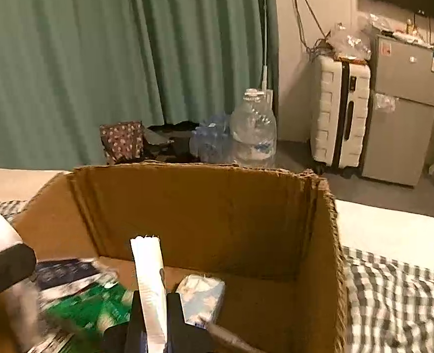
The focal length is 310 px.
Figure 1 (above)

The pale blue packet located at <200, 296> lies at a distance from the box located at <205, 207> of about 0.1 metres.
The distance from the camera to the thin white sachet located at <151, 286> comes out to 0.1 metres.
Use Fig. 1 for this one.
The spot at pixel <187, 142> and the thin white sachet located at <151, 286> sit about 1.8 metres from each other.
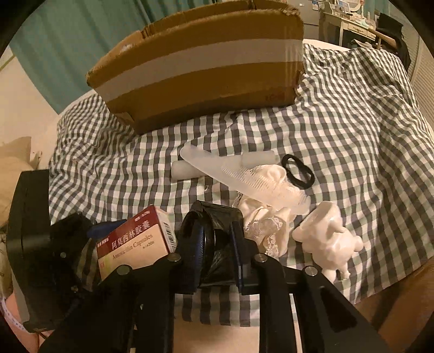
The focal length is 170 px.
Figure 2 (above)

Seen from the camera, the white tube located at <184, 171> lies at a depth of 0.2 metres.
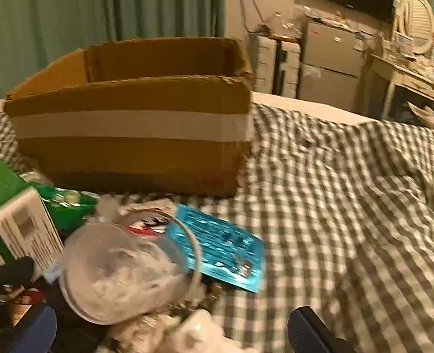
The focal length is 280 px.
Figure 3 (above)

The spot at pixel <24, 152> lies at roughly 0.3 metres from the camera.
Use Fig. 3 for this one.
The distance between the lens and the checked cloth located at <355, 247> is 0.3 metres.
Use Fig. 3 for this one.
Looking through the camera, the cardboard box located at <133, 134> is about 0.3 metres away.
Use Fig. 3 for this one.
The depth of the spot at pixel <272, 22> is 1.6 metres.
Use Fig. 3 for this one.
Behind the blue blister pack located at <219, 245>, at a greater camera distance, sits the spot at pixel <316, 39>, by 1.3 metres.
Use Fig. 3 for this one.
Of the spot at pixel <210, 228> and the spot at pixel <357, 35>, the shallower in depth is the spot at pixel <210, 228>.
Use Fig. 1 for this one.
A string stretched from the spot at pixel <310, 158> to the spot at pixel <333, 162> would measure 0.2 metres.
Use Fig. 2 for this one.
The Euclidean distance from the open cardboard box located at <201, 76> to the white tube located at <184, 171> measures 0.1 metres.
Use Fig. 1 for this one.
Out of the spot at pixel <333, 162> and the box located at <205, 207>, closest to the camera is the box located at <205, 207>.
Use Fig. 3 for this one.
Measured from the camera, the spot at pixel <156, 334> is 0.2 metres away.
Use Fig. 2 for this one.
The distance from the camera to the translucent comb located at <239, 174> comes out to 0.2 metres.
